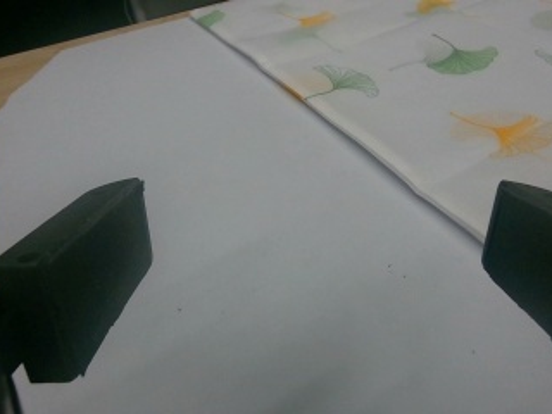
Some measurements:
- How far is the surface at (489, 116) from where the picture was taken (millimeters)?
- The surface at (489, 116) sits 242 millimeters from the camera.
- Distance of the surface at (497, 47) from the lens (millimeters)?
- From the viewpoint of this photo, the surface at (497, 47) is 308 millimeters away.
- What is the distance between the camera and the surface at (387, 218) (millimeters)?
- The camera's distance to the surface at (387, 218) comes out to 187 millimeters.
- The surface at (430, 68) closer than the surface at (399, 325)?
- no
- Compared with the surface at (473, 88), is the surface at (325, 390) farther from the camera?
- no
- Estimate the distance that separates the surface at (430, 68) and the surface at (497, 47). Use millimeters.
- Taking depth into account, the surface at (430, 68) and the surface at (497, 47) are 71 millimeters apart.
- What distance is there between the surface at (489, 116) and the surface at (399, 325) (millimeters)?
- The Euclidean distance from the surface at (489, 116) to the surface at (399, 325) measures 171 millimeters.
